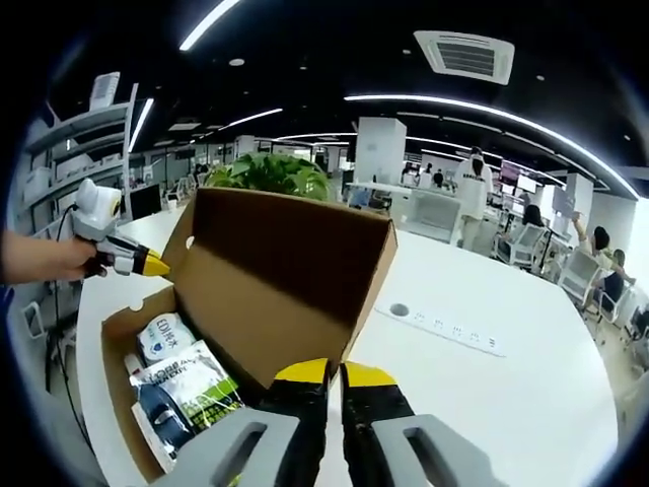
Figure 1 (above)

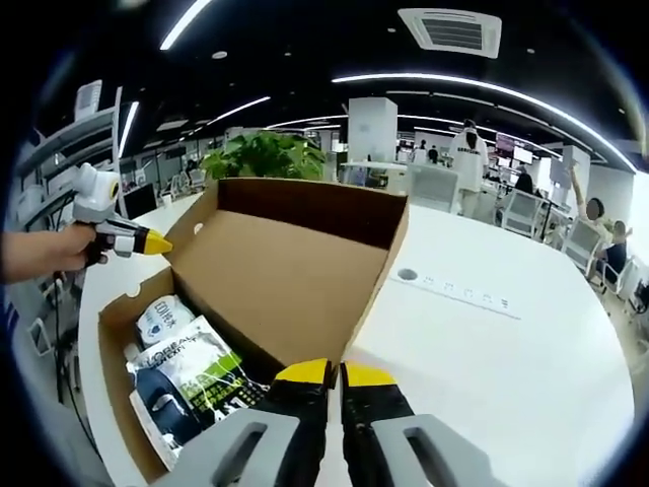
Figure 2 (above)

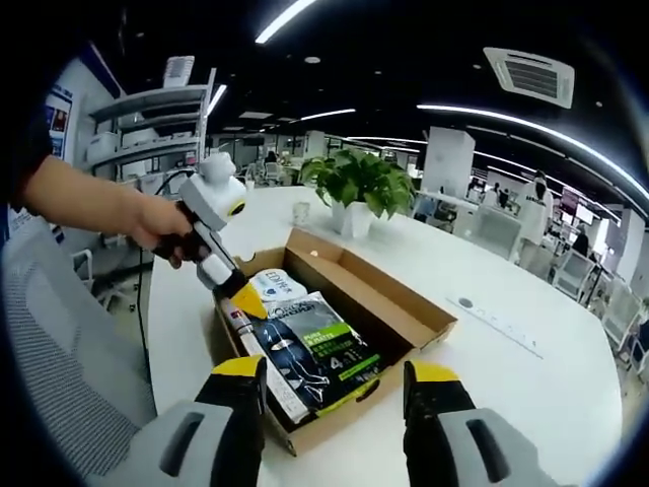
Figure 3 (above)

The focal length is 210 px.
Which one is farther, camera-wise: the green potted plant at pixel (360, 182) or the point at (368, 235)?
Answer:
That would be the point at (368, 235).
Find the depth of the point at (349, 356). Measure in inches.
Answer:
The depth is 9in.
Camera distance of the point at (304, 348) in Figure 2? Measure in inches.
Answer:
Somewhere near 6in.
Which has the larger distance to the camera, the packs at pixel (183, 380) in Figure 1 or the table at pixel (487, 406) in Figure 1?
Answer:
That's the table.
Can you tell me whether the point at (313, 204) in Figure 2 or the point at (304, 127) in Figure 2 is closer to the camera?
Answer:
The point at (313, 204) in Figure 2 is closest.
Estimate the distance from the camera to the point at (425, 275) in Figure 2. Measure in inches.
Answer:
Somewhere near 16in.
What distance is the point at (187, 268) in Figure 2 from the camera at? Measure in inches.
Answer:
It's about 9in away.
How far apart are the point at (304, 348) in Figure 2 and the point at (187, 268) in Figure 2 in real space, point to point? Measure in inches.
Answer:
8in
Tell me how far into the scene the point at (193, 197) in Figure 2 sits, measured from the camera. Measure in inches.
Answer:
50in or so.
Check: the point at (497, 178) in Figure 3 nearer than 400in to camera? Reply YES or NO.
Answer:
YES
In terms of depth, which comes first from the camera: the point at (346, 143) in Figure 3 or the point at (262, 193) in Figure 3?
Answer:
The point at (262, 193) in Figure 3 is closer to the camera.
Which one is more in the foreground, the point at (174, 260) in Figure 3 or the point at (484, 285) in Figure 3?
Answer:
It looks like the point at (174, 260) in Figure 3 is nearer.
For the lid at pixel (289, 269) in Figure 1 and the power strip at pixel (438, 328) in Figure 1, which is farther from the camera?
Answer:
The power strip is further away.
